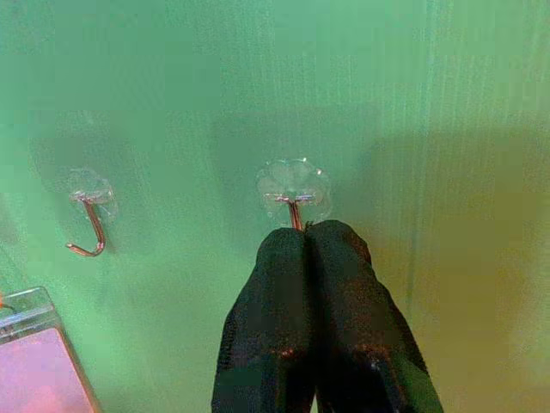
Would the surface at (168, 386) be more than 9 cm from the camera in this shot? (yes/no)
Yes

Estimate the distance between the camera and the surface at (110, 268). Report lengths in centimeters. A rough figure will do.
Approx. 16 cm

Locate an empty hook and estimate the distance from the camera (centimeters).
(97, 228), 15 cm

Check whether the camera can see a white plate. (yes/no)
No

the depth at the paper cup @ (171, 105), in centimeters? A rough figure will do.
Paper cup not found

